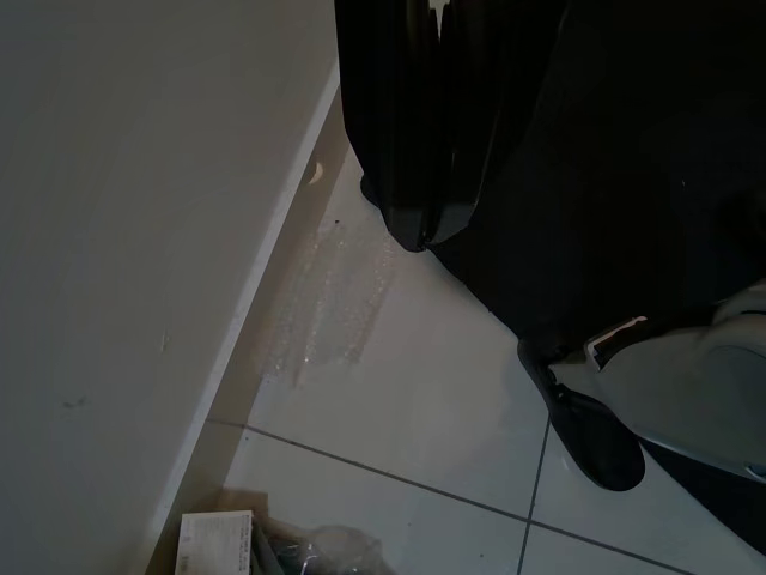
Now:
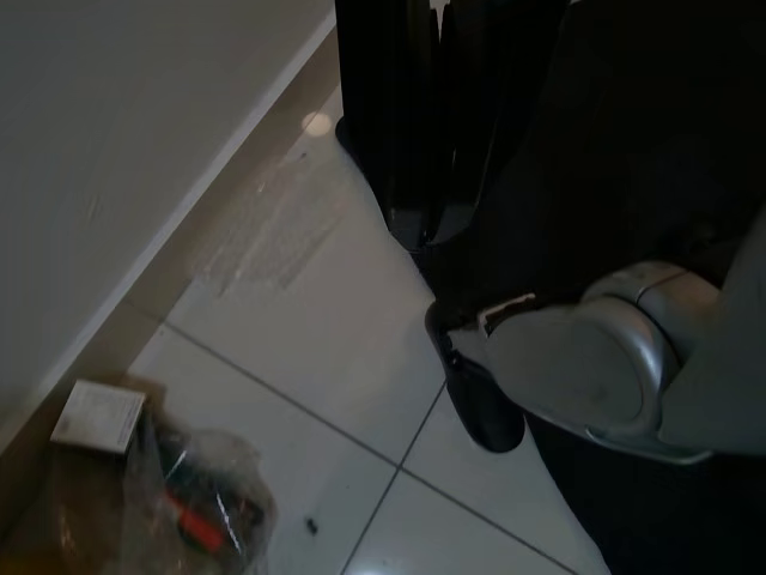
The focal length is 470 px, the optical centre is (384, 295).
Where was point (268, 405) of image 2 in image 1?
[374, 487]
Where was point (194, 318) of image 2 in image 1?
[275, 415]
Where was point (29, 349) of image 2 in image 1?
[133, 499]
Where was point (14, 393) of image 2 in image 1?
[129, 546]
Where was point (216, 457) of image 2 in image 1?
[337, 555]
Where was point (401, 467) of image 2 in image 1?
[531, 521]
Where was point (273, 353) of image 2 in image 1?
[364, 432]
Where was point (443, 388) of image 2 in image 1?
[549, 426]
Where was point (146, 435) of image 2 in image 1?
[263, 551]
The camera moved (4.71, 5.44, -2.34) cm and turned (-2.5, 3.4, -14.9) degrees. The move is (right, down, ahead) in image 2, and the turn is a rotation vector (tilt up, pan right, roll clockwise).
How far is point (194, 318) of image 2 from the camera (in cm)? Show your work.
Same point in image 1: (275, 415)
Lens distortion: small
Without the rotation = (275, 415) rotated by (2.5, -3.4, 14.9) degrees = (222, 360)
Parallax in y = 360 − 318 = 42 px
Pixels from centre = 360 − 295 = 65 px
Depth = (focal length × move down − pixels from centre × move ahead) / parallax = (470 × 5.44 − 65 × (-2.34)) / 42 = (2556.8 − (-152.1)) / 42 = 2708.9 / 42 = 64.5 cm
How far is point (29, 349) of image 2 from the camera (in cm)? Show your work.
Same point in image 1: (133, 499)
Lens distortion: too large to triangulate
Depth ≈ 47.9 cm
